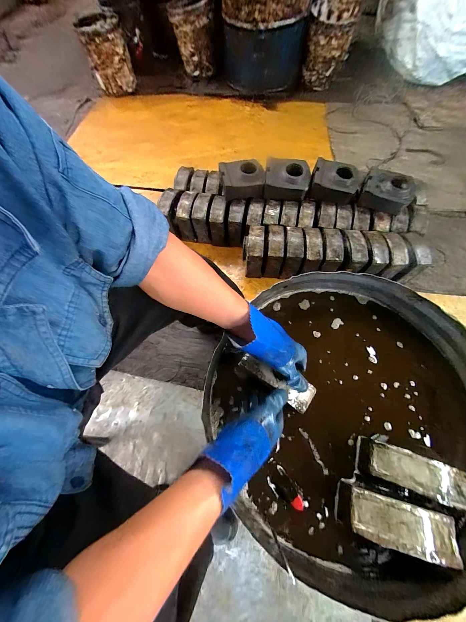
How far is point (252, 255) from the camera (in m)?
0.913
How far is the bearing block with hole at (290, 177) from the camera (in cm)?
92.9
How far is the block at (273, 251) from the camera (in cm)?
93.2
